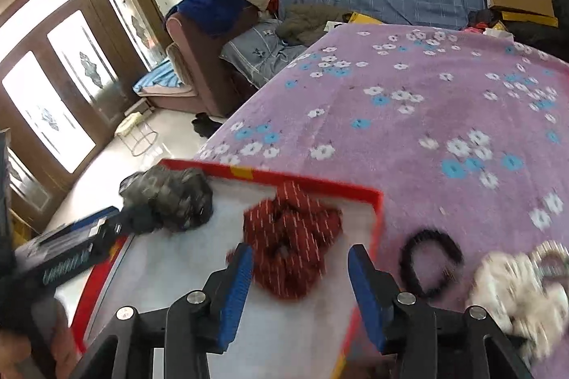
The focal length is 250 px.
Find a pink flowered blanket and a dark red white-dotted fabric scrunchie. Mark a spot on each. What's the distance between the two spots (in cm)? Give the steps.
Pink flowered blanket: pixel (425, 99), depth ~ 28.7 cm
Dark red white-dotted fabric scrunchie: pixel (291, 250), depth ~ 17.2 cm
Gap in the image plane ~ 23.4 cm
Depth gap = 28.7 - 17.2 = 11.5 cm
Total distance = sqrt(gap in the image plane**2 + depth gap**2) = sqrt(23.4**2 + 11.5**2) = 26.1 cm
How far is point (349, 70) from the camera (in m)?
0.38
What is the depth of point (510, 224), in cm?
16.2
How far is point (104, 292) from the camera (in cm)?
20.5
